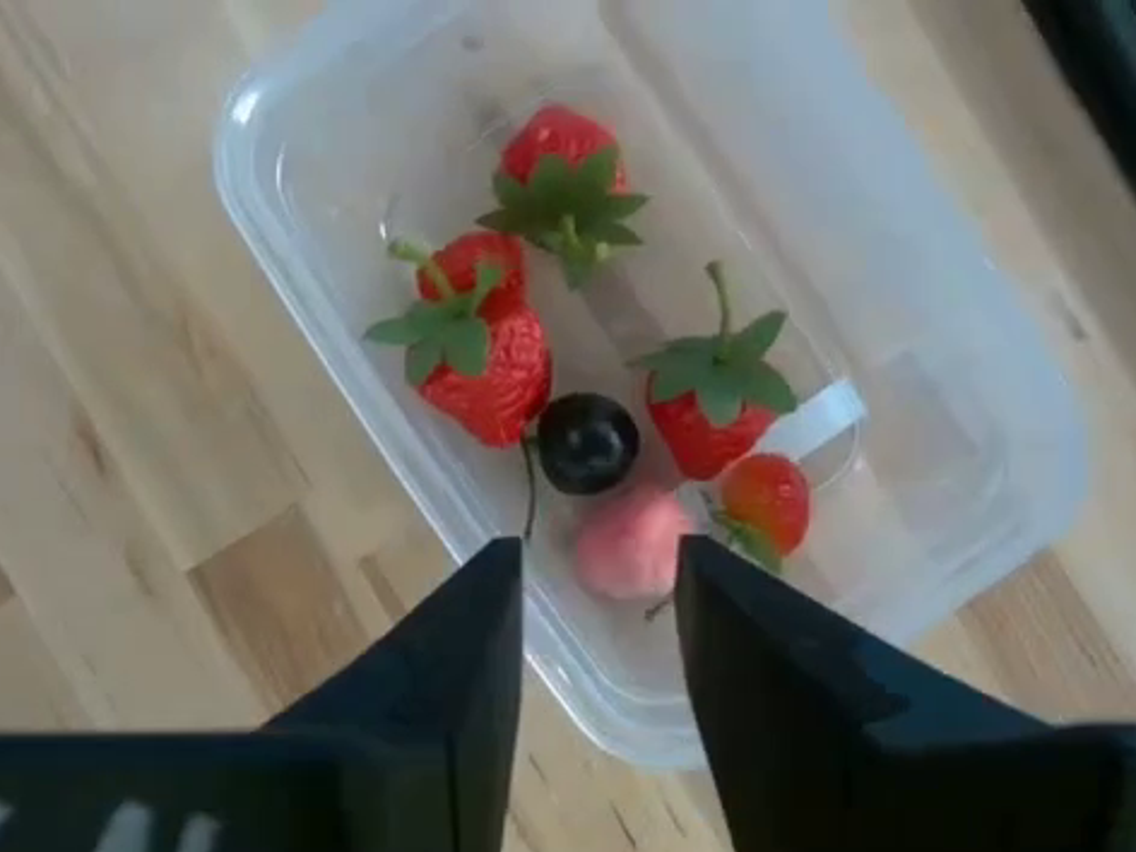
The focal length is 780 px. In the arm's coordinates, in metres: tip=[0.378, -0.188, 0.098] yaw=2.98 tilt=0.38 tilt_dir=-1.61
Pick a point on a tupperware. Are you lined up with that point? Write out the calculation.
Tupperware: pixel (845, 265)
Spot straight below the gripper: (590, 515)
Error right in the picture ≈ 0.070 m
Error up in the picture ≈ 0.068 m
Picture right, in the arm's axes = (cos(yaw), sin(yaw)) = (cos(2.98), sin(2.98)) = (-0.987, 0.161)
Picture up, in the arm's axes = (-sin(yaw), cos(yaw)) = (-0.161, -0.987)
Move = error right × picture right + error up × picture up = 0.070 × (-0.987, 0.161) + 0.068 × (-0.161, -0.987) = (-0.080, -0.056) m
Target = tip + move = (0.378, -0.188) + (-0.080, -0.056) = (0.298, -0.244) m
Length of the move = √((-0.080)² + (-0.056)²) = 0.098 m
Lined up (within 0.02 m)? 0.098 ≥ 0.02, so no
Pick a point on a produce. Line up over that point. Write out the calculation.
Produce: pixel (716, 415)
Spot straight below the gripper: (590, 515)
Error right in the picture ≈ 0.028 m
Error up in the picture ≈ 0.025 m
Picture right, in the arm's axes = (cos(yaw), sin(yaw)) = (cos(2.98), sin(2.98)) = (-0.987, 0.161)
Picture up, in the arm's axes = (-sin(yaw), cos(yaw)) = (-0.161, -0.987)
Move = error right × picture right + error up × picture up = 0.028 × (-0.987, 0.161) + 0.025 × (-0.161, -0.987) = (-0.032, -0.020) m
Target = tip + move = (0.378, -0.188) + (-0.032, -0.020) = (0.346, -0.208) m
Length of the move = √((-0.032)² + (-0.020)²) = 0.038 m
Lined up already (within 0.02 m)? 0.038 ≥ 0.02, so no
